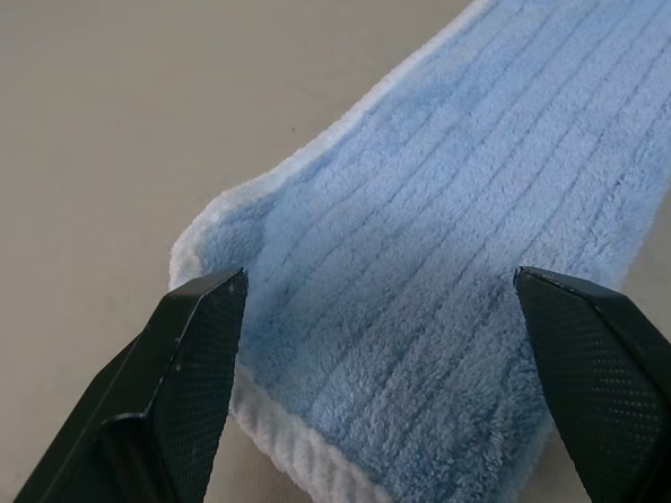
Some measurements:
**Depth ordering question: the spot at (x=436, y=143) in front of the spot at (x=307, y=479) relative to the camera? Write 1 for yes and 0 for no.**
0

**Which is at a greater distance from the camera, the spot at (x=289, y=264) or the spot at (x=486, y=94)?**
the spot at (x=486, y=94)

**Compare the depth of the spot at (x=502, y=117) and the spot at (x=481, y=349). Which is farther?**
the spot at (x=502, y=117)

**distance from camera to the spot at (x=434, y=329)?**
approximately 10.4 cm

